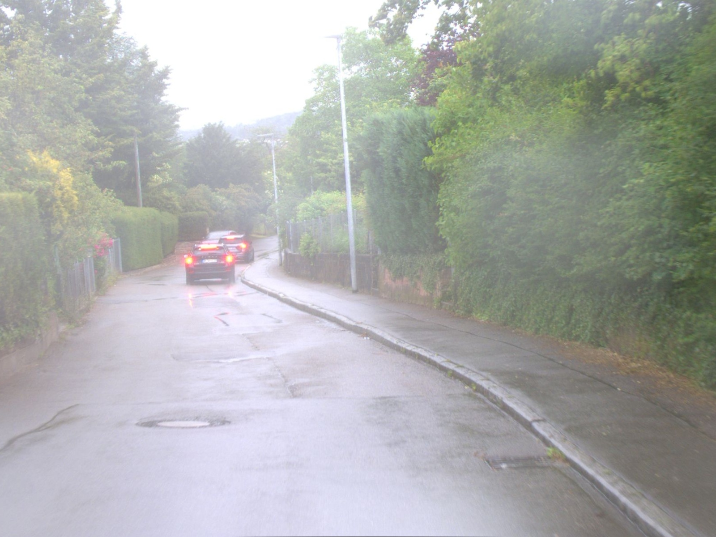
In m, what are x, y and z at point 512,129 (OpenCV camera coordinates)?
(2.08, -1.85, 20.64)

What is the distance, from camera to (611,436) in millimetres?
10881

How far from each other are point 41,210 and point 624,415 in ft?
31.9

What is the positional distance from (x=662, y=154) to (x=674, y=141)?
63 cm

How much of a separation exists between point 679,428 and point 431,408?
3.25m

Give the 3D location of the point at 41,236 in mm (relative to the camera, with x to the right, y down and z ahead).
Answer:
(-3930, -398, 19036)

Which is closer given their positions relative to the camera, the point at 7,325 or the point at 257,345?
the point at 7,325

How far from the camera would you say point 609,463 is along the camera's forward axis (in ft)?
31.9

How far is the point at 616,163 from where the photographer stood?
15.3m

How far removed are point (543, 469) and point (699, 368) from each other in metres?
3.56

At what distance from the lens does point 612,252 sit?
1551 centimetres

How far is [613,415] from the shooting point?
11647 millimetres

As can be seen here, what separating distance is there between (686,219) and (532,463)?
2.36 meters

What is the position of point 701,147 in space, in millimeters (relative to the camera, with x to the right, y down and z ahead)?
(2506, -874, 11176)

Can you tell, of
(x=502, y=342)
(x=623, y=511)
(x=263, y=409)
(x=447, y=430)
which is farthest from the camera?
(x=502, y=342)

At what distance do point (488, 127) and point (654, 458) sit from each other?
13.6 m

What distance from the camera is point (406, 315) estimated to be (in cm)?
2650

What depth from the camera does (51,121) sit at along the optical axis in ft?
99.3

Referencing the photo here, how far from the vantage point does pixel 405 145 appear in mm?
27527

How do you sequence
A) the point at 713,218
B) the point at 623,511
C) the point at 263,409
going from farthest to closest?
1. the point at 263,409
2. the point at 713,218
3. the point at 623,511

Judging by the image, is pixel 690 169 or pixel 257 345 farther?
pixel 257 345

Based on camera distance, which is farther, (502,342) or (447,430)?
(502,342)

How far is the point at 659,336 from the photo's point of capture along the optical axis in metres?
14.9
